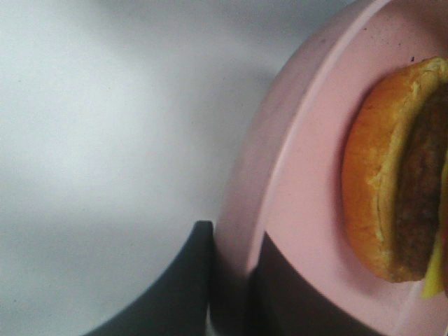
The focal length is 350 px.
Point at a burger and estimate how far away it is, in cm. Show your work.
Position in the image: (392, 182)
Edge pixels: (394, 71), (394, 282)
Size in the image = 282 - 71 = 211 px
True size: about 8.4 cm
Distance from the camera = focal length * true size / size in the image = 350 * 8.4 / 211 = 13.9 cm
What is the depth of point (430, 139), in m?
0.128
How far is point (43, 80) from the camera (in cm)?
18.8
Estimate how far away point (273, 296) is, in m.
0.074
